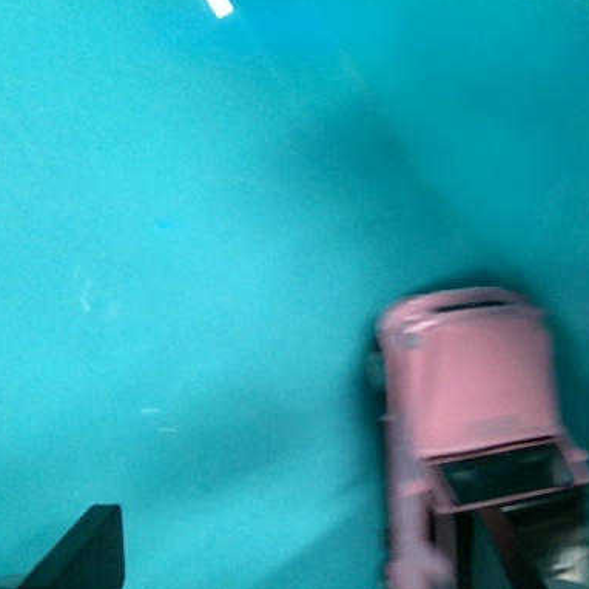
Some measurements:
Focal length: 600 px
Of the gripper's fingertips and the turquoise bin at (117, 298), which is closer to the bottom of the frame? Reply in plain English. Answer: The gripper's fingertips are nearer the bottom of the frame than the turquoise bin at (117, 298).
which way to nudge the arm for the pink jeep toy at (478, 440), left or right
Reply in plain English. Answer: The pink jeep toy at (478, 440) lies to the gripper's right.
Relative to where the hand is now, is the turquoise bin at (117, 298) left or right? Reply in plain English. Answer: To reach the turquoise bin at (117, 298), the hand has to go left.
